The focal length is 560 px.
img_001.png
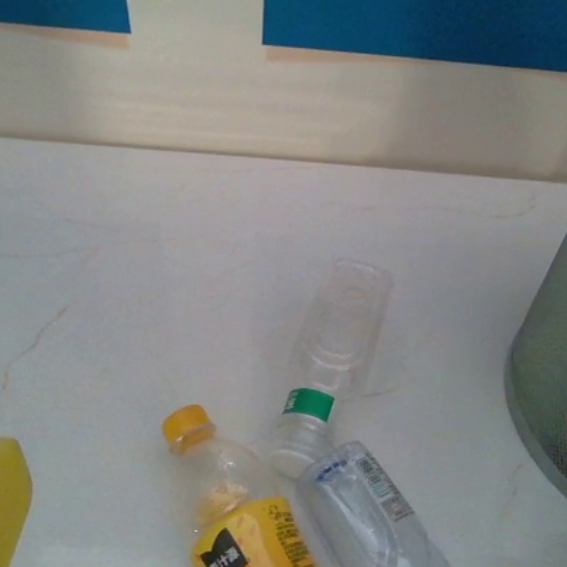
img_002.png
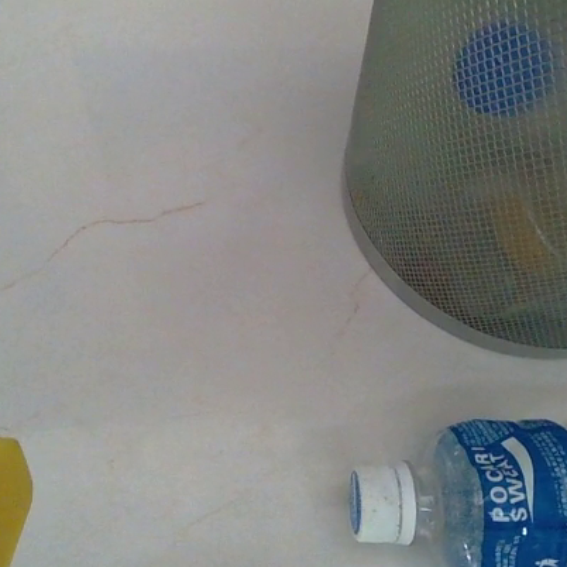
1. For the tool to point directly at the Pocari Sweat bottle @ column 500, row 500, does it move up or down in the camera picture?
down
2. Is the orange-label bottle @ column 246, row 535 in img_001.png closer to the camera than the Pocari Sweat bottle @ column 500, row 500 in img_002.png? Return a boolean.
false
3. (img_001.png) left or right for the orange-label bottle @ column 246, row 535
left
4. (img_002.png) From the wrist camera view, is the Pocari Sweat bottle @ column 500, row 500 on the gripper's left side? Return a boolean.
false
